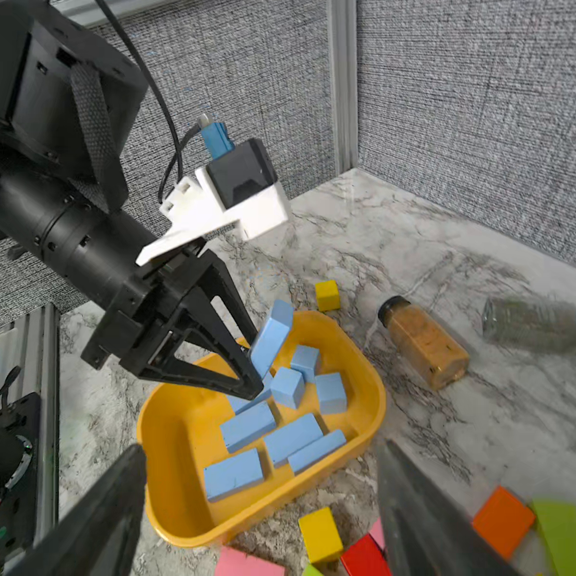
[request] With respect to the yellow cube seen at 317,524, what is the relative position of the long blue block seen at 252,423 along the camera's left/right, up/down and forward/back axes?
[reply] Left 2.3 in, then up 1.8 in, then forward 3.7 in
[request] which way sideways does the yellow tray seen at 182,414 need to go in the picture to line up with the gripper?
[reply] Right
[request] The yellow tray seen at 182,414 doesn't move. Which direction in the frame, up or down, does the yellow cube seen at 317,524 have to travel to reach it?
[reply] Up
